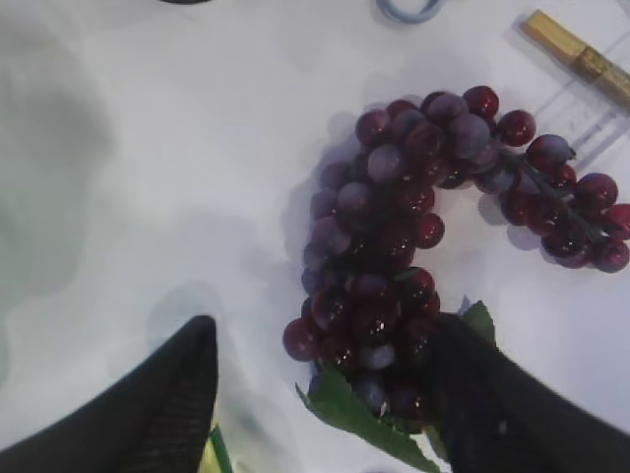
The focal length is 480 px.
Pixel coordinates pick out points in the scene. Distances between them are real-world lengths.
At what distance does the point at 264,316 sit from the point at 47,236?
0.125 meters

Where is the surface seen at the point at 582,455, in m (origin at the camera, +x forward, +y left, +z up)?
(0.065, -0.036, -0.031)

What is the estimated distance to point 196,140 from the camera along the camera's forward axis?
10.54 inches

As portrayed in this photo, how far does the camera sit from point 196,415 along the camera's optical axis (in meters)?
0.102

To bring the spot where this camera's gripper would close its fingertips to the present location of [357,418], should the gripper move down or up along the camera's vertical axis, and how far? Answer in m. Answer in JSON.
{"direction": "down", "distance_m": 0.045}

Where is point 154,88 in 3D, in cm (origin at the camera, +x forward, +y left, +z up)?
(26.9, 8.9, 7.3)

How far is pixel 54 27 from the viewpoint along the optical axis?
0.885 ft

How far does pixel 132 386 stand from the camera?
8.4 centimetres

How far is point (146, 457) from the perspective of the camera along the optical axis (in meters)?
0.075

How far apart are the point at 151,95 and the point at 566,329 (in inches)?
10.27

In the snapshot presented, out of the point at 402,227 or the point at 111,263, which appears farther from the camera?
the point at 111,263

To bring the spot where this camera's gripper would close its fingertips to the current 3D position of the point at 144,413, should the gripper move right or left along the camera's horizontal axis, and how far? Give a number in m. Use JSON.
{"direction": "left", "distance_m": 0.029}

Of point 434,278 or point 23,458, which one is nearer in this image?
point 23,458

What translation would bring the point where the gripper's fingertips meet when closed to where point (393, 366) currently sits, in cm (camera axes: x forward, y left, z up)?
(8.7, -3.0, -2.7)

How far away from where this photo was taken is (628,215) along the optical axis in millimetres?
244

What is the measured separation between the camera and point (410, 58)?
0.886 ft

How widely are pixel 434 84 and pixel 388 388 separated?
0.540 ft

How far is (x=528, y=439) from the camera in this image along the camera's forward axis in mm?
72

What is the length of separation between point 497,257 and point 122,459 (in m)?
0.237

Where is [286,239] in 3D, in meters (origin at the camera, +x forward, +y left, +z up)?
(0.266, 0.016, -0.011)

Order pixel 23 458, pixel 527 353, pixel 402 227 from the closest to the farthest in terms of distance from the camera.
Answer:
pixel 23 458, pixel 402 227, pixel 527 353

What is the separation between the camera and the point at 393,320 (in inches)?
8.27

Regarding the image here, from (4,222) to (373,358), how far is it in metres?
0.209

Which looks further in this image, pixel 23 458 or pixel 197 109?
pixel 197 109

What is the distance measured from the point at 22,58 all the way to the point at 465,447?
0.289m

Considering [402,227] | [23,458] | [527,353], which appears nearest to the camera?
[23,458]

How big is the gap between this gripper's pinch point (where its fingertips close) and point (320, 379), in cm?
9.5
